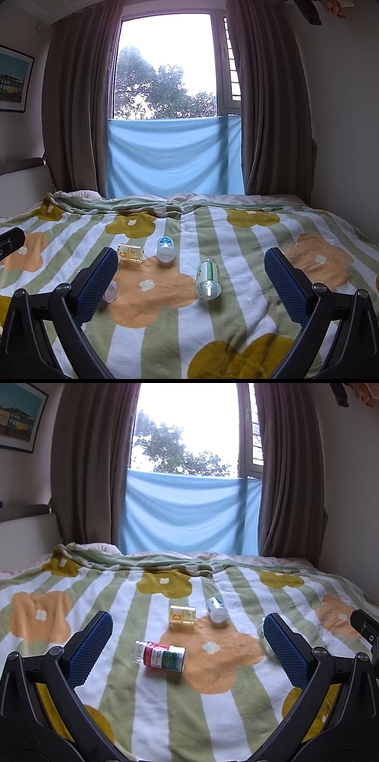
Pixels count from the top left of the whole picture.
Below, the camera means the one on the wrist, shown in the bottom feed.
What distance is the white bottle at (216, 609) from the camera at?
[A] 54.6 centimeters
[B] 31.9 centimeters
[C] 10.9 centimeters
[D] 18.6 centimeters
[A]
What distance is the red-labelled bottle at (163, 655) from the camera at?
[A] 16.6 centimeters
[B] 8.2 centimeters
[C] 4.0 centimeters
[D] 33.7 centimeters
[D]
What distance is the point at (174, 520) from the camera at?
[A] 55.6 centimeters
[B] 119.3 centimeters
[B]
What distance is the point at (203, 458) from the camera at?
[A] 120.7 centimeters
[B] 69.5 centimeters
[A]
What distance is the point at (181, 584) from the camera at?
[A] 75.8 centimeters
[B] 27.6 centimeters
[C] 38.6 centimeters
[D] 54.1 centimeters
[A]
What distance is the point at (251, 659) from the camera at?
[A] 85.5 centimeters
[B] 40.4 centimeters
[B]
